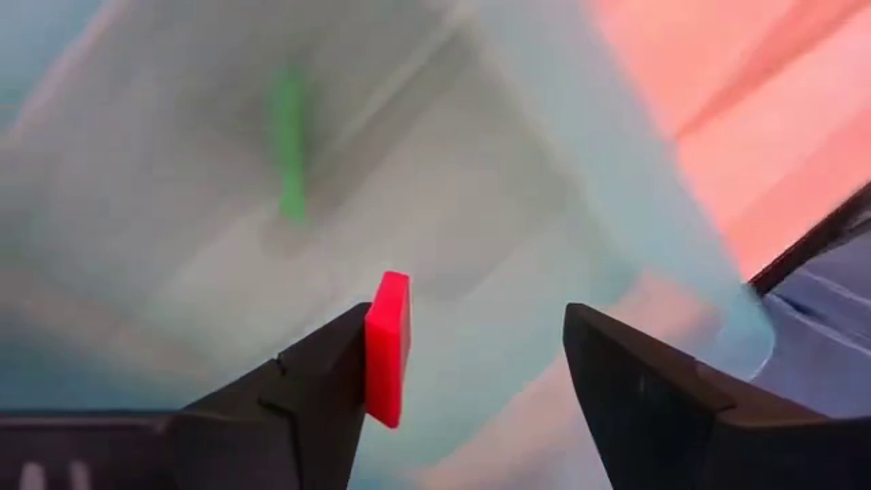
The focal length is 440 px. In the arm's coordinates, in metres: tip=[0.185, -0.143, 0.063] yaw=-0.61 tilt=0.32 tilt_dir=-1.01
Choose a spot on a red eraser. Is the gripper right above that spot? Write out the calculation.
Red eraser: pixel (391, 376)
Where the gripper would land: (406, 210)
Error right in the picture ~ -0.024 m
Error up in the picture ~ 0.004 m
Picture right, in the arm's axes = (cos(yaw), sin(yaw)) = (cos(-0.61), sin(-0.61)) = (0.820, -0.573)
Picture up, in the arm's axes = (-sin(yaw), cos(yaw)) = (0.573, 0.820)
Move = error right * picture right + error up * picture up = -0.024 * (0.820, -0.573) + 0.004 * (0.573, 0.820) = (-0.017, 0.017) m
New position = tip + move = (0.185, -0.143) + (-0.017, 0.017) = (0.168, -0.126) m
Length of the move = sqrt((-0.017)**2 + 0.017**2) = 0.024 m
Lined up (within 0.02 m)? 0.024 >= 0.02, so no
